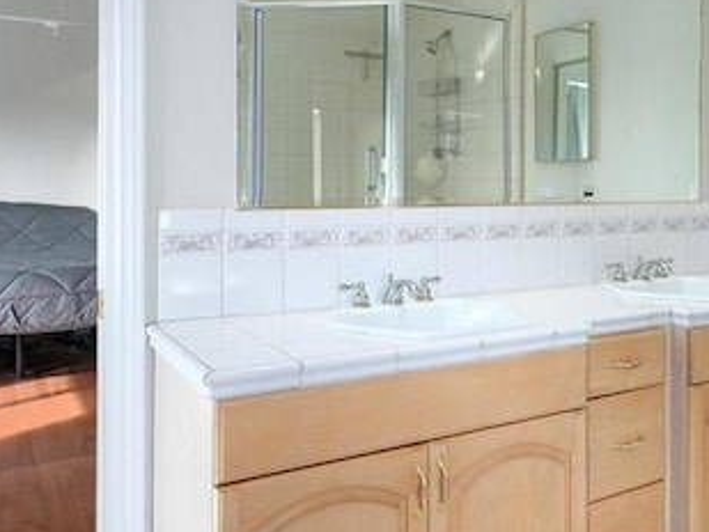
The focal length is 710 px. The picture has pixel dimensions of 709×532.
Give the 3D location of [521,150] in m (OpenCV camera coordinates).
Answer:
(0.56, -0.39, 2.32)

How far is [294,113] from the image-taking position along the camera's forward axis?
6.45ft

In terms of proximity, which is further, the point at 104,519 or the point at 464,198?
the point at 464,198

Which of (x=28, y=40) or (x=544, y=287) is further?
(x=28, y=40)

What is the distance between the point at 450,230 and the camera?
2170 millimetres

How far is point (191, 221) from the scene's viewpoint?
184 centimetres

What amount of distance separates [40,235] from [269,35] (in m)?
4.41

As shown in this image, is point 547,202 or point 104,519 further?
point 547,202

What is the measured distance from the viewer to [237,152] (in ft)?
6.18

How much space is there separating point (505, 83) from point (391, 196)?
59 centimetres

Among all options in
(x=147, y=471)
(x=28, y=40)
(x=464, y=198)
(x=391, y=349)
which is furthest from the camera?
(x=28, y=40)

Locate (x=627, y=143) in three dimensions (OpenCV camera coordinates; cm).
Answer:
(101, -46, 255)

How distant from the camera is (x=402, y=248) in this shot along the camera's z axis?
6.90ft

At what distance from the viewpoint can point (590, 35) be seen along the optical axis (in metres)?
2.45

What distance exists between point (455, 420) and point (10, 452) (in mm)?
2607

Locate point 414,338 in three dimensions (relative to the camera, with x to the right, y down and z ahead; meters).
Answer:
(0.13, 0.15, 1.53)

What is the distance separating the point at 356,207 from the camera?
80.8 inches

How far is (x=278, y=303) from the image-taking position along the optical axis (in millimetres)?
1944

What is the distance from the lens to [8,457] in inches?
132

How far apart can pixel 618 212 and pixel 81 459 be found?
2516mm

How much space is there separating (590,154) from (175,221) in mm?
1470

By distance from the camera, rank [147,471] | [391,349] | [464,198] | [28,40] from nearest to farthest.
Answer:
[391,349] → [147,471] → [464,198] → [28,40]

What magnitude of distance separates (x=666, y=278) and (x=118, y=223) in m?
1.81
